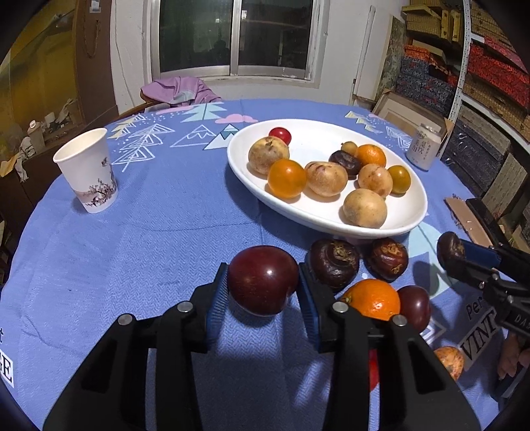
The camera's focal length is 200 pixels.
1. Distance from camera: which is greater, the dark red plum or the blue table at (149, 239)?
The blue table
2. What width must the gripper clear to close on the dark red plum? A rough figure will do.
4 cm
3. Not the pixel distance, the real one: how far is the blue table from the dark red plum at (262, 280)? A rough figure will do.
13 cm
